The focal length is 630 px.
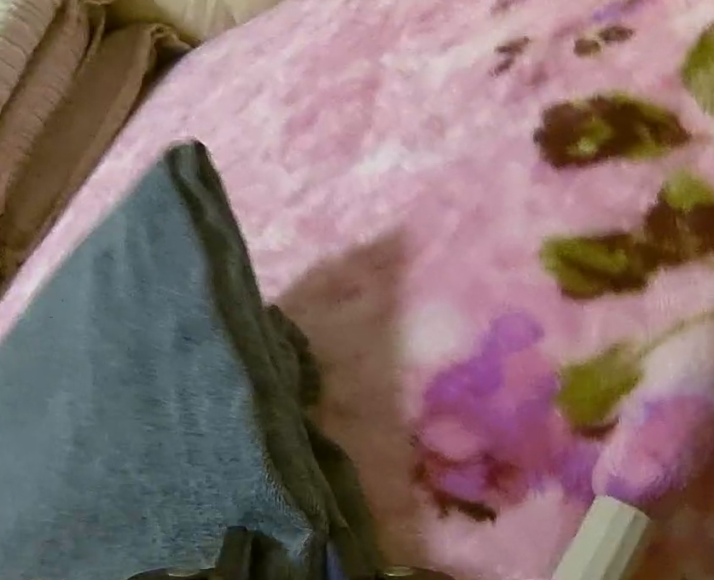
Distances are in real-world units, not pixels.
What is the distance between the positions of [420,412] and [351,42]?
351 mm

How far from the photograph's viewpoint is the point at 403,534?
168 millimetres

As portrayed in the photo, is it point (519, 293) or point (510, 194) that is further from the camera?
point (510, 194)

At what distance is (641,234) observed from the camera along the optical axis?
17.7cm

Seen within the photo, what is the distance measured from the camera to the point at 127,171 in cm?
68.9

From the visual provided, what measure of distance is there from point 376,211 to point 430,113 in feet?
0.213

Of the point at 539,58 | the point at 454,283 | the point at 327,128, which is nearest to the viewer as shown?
the point at 454,283

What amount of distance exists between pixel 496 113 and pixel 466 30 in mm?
103

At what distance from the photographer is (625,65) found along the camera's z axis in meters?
0.228

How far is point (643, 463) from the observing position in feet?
0.461

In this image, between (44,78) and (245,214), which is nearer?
(245,214)

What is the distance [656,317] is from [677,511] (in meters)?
0.051

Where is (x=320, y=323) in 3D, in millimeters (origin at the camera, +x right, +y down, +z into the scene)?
(-14, 13, 252)

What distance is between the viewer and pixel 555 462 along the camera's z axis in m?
0.155

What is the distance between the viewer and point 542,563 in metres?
0.141

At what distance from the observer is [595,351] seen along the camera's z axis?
16.5cm

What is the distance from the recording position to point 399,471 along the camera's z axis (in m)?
0.182

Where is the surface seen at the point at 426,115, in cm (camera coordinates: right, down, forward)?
(3.5, -8.7, 30.9)

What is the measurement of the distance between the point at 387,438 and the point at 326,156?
0.209 meters

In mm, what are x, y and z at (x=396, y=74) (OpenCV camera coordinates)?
(25, -129, 365)

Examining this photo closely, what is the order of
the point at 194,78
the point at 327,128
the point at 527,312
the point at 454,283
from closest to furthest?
the point at 527,312
the point at 454,283
the point at 327,128
the point at 194,78

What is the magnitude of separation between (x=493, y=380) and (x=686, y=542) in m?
0.072

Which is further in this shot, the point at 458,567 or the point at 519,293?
the point at 519,293
